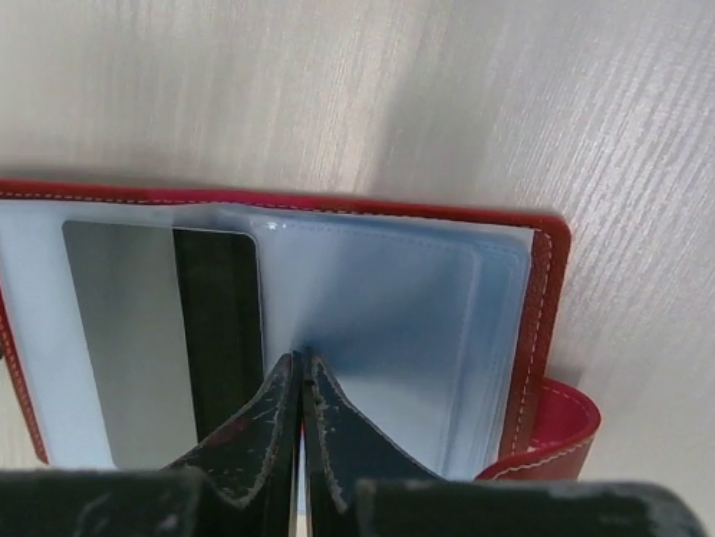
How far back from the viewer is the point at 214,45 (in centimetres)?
12.7

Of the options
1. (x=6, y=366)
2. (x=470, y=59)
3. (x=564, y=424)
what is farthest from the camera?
(x=6, y=366)

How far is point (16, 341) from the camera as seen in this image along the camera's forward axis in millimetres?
163

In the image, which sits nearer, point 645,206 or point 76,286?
point 645,206

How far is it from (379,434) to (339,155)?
0.067 meters

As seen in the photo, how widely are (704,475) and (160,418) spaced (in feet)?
0.492

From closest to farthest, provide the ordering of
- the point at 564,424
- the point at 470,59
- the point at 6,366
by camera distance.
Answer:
the point at 470,59 → the point at 564,424 → the point at 6,366

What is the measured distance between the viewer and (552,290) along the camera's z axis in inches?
5.18

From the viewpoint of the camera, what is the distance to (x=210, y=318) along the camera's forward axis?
0.485 ft

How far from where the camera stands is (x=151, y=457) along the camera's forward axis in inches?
6.88

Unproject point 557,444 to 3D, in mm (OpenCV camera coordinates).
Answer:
(48, 42, 137)

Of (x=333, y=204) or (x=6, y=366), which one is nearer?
(x=333, y=204)

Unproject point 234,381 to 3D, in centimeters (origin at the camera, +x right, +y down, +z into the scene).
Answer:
(-3.4, 3.2, 15.5)

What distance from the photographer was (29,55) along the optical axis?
0.450 ft

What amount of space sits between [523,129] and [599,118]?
1.5cm

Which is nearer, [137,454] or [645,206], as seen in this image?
[645,206]

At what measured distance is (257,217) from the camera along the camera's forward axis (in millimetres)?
135

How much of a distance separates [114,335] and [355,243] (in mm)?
77

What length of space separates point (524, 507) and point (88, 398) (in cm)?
16.7

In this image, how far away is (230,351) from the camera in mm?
151

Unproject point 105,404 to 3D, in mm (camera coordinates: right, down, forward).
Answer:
(-79, 42, 168)

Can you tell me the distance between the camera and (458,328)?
13.7 centimetres

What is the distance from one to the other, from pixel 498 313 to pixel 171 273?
8.3 cm
